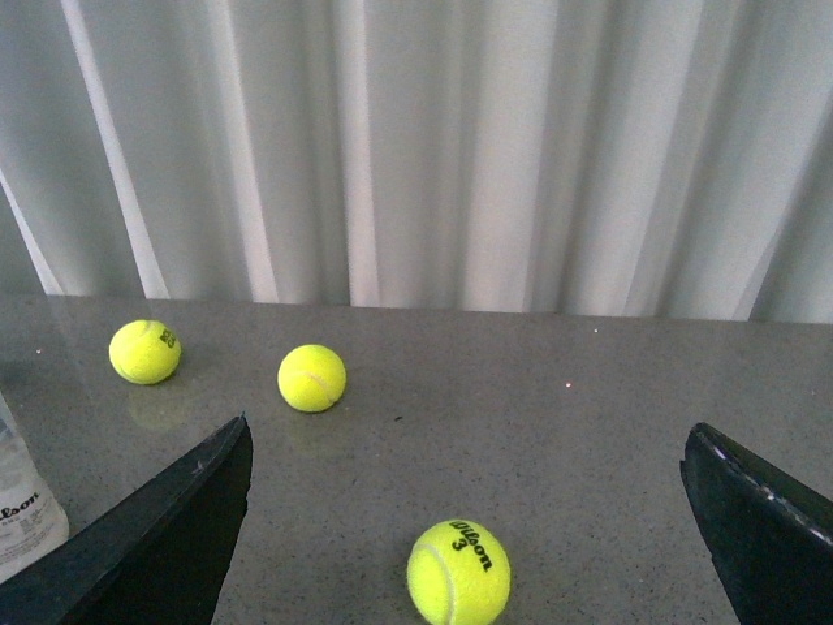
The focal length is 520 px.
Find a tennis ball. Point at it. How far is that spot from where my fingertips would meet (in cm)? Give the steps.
Where the fingertips would meet: pixel (458, 435), depth: about 10.0 cm
Tennis ball: pixel (458, 565), depth: about 31.6 cm
Forward = object depth - fingertip depth = 31.6 - 10.0 = 21.6 cm
Right of the fingertips: about 1.8 cm
Down from the fingertips: about 12.9 cm
Total distance = sqrt(forward^2 + right^2 + down^2) = sqrt(21.6^2 + 1.8^2 + 12.9^2) = 25.2 cm
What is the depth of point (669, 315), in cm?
73.9
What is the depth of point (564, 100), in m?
0.589
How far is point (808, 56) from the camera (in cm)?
54.7
